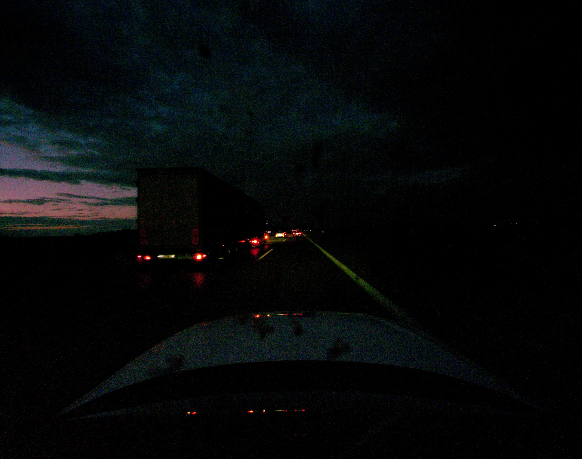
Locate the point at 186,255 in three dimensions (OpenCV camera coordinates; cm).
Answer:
(-364, 90, 730)

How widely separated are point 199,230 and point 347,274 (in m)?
5.53

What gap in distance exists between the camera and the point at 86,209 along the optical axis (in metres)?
6.54

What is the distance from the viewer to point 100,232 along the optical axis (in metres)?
6.67

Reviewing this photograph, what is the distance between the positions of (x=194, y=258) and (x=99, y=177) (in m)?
3.70

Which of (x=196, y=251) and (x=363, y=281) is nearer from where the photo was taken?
(x=363, y=281)

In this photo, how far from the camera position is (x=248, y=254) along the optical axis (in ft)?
46.2

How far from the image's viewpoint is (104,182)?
6.83 m

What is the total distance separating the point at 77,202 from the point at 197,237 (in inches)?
134

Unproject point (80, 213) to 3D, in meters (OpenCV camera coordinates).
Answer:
(-6.40, -0.42, 6.51)

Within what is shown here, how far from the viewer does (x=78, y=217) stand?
651cm

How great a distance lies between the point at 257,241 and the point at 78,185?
44.8ft

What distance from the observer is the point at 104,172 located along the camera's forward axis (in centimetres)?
681

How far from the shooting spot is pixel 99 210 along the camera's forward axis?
688 centimetres

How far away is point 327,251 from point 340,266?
606 cm

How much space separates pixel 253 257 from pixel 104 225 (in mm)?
6890

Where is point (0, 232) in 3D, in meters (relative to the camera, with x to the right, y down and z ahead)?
(-11.72, 0.19, 8.65)

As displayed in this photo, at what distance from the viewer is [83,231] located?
6515 mm

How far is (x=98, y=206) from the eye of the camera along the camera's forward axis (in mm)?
6772

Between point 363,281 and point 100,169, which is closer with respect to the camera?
point 363,281
